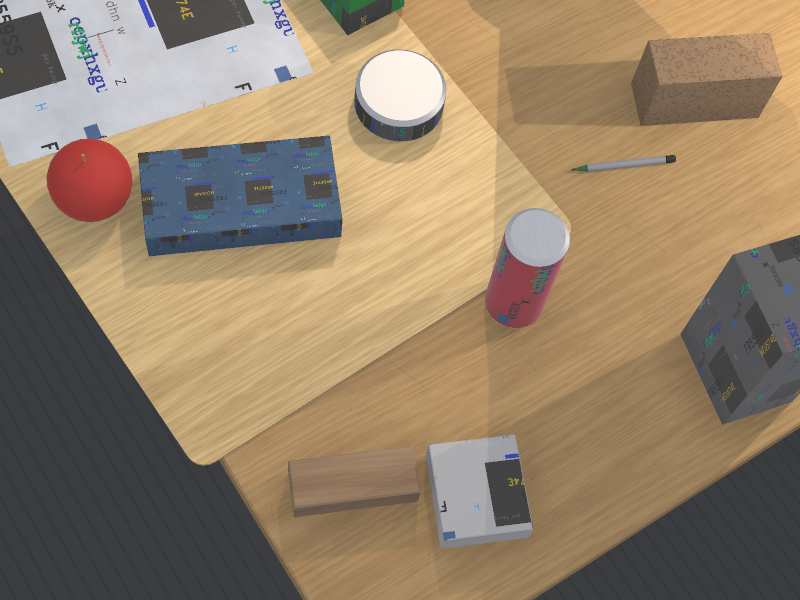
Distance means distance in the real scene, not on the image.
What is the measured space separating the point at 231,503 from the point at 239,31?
32.87 inches

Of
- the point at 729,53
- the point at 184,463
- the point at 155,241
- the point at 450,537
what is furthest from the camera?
the point at 184,463

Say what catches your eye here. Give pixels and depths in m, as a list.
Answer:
- box (478,491): 1.123 m
- block (353,481): 1.117 m

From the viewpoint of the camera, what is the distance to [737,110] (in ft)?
4.298

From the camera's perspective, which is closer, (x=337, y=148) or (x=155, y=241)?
(x=155, y=241)

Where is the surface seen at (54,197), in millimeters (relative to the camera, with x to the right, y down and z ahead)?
(-300, -89, 1186)

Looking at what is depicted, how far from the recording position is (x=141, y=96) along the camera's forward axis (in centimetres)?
128.5

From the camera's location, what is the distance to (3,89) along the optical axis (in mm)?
1277

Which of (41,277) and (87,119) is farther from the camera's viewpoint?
(41,277)

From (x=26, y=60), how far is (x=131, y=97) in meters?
0.108

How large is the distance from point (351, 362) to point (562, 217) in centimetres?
24.4

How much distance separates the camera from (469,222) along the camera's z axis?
1255 mm

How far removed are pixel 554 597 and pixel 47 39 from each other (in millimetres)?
1066

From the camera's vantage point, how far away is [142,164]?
1.214 metres

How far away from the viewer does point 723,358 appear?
1.151 metres

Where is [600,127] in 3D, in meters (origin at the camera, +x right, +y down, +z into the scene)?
(0.192, -0.166, 1.311)

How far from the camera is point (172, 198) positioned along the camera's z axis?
1202mm

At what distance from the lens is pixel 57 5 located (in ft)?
4.331
